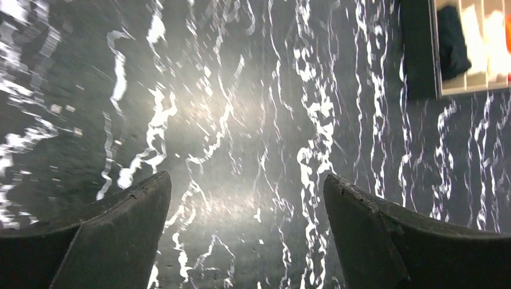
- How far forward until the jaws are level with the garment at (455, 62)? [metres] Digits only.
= 0.246
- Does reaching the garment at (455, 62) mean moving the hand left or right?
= right
